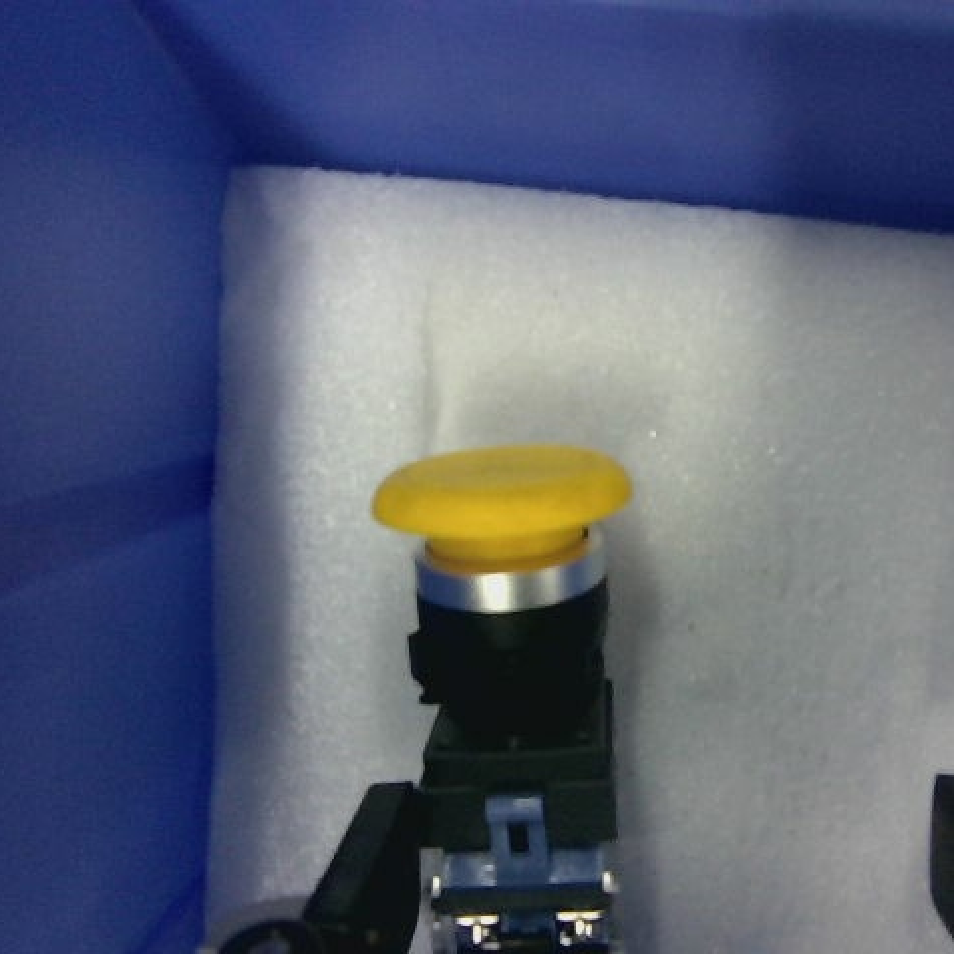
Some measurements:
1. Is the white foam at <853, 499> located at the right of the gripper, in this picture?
yes
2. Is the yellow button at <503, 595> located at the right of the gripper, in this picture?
no
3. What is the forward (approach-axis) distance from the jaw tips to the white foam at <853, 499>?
0.4 in
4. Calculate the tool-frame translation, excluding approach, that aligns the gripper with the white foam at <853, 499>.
1.3 in to the right / 2.1 in up
